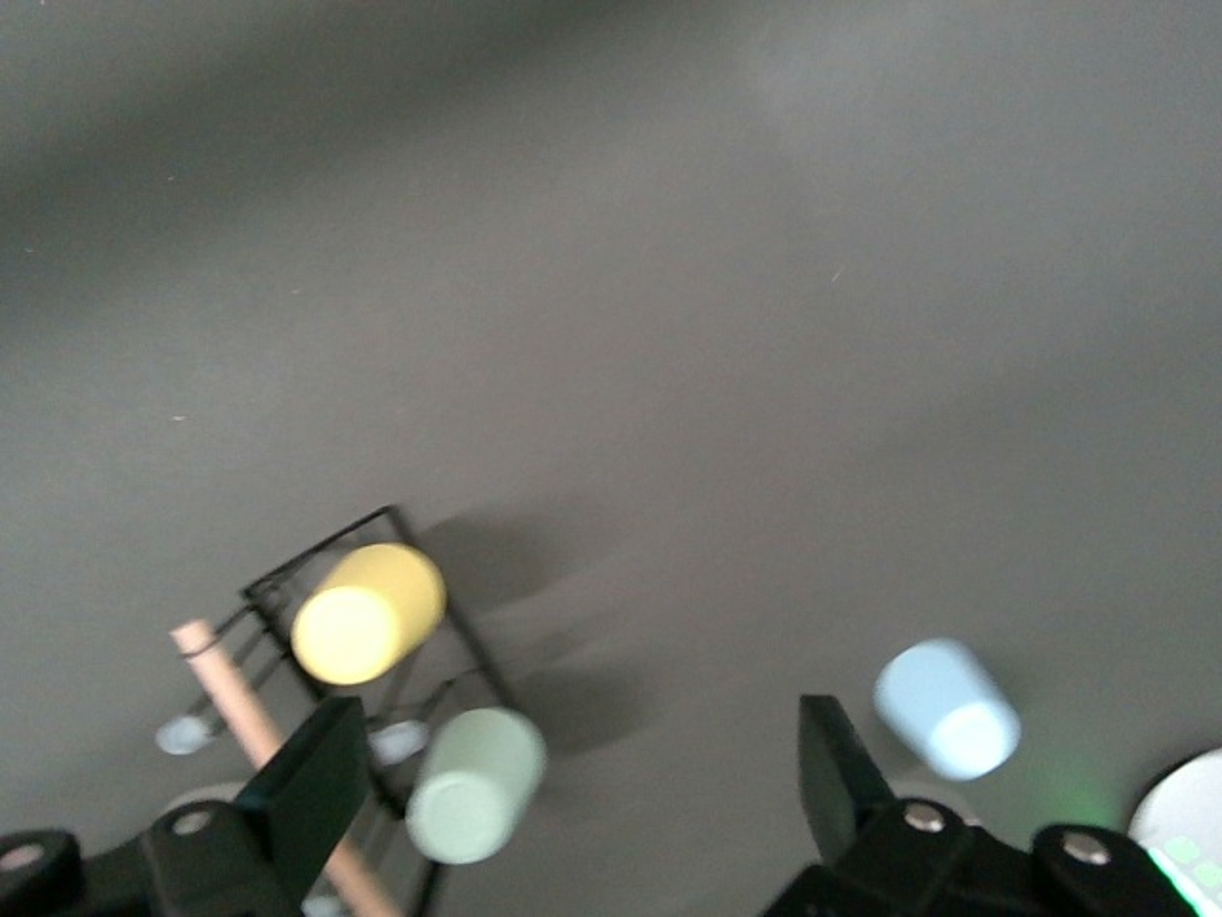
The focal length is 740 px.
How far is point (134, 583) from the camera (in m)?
0.563
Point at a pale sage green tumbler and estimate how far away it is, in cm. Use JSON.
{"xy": [482, 772], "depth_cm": 43.9}
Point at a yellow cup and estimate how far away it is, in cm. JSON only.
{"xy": [379, 602], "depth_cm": 41.9}
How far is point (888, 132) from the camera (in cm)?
52.1
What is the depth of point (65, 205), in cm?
51.2
